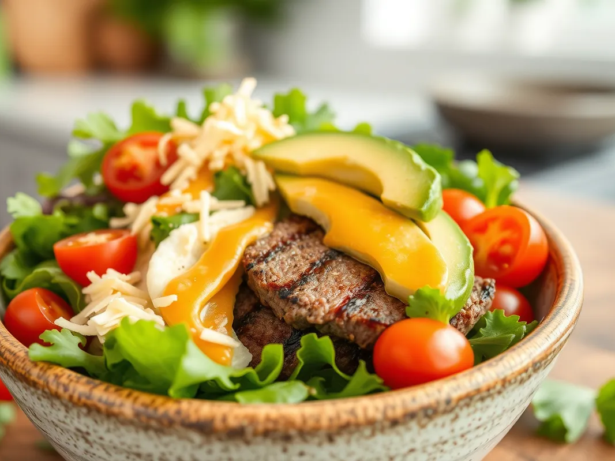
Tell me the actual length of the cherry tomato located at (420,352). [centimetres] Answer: About 3.1 cm.
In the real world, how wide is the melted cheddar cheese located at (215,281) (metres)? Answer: About 0.018 m.
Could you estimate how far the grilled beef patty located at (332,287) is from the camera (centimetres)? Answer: About 35.3 cm.
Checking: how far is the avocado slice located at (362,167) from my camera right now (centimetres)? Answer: About 38.6 cm.
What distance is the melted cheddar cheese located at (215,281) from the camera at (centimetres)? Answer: About 35.9 cm.
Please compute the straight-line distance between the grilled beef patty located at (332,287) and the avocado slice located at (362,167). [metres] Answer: About 0.055 m.
